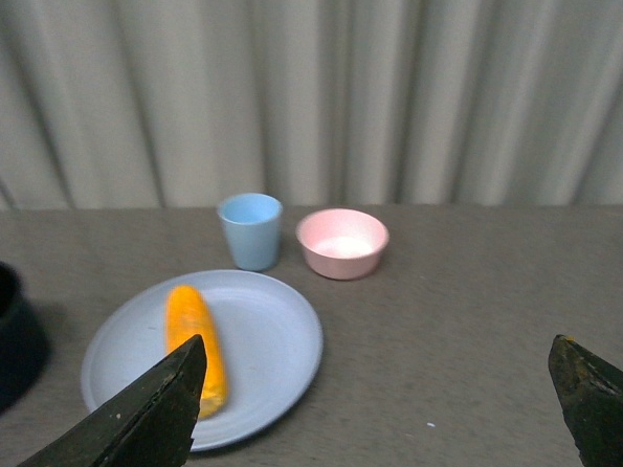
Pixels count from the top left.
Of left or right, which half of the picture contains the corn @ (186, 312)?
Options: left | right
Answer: left
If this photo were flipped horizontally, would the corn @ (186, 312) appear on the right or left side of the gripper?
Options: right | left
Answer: right
